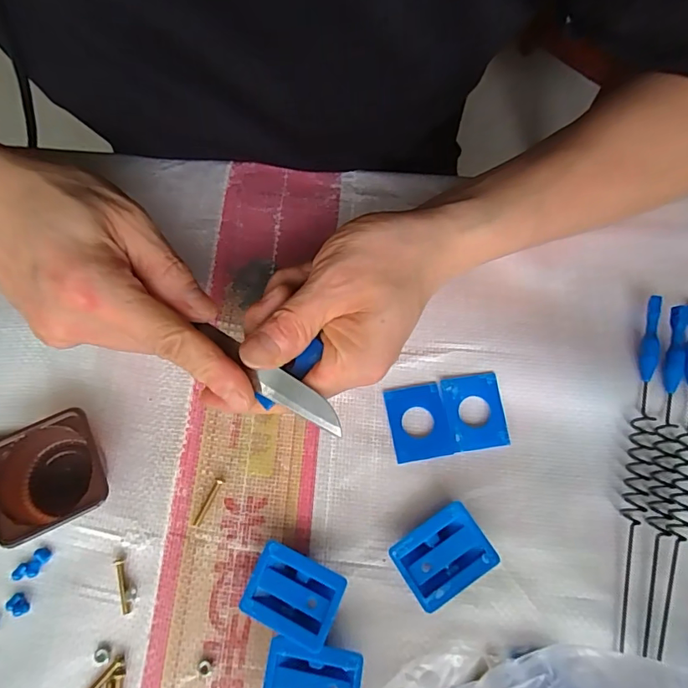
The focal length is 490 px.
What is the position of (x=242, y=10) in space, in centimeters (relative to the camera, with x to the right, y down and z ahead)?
(-4.3, -14.1, 20.7)

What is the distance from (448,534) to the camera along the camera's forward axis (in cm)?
24.7

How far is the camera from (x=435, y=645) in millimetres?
241

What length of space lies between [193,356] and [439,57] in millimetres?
183

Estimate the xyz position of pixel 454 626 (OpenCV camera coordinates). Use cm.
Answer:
(5.5, 14.1, 24.4)

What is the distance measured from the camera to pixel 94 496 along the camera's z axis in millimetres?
239

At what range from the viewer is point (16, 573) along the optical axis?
24.6 centimetres

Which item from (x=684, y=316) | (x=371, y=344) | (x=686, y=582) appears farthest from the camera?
(x=684, y=316)

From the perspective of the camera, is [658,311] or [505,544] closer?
[505,544]

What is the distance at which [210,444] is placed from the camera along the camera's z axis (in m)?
0.271

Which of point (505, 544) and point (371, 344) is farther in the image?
point (505, 544)

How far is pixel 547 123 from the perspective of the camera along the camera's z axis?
1.331 metres

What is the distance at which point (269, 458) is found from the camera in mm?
269

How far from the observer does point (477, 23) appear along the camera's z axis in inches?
8.93

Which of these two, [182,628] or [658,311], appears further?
[658,311]

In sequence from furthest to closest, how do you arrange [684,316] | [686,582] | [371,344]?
[684,316] > [686,582] > [371,344]

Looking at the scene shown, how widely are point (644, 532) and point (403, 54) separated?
0.873 ft

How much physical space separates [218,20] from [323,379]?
0.539 feet

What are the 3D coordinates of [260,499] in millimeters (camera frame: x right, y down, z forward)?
(-44, 83, 262)

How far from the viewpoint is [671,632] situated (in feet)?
0.779

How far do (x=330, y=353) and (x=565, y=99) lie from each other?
4.673 ft

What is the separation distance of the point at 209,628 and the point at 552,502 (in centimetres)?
18.8

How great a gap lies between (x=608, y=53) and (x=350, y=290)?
192mm
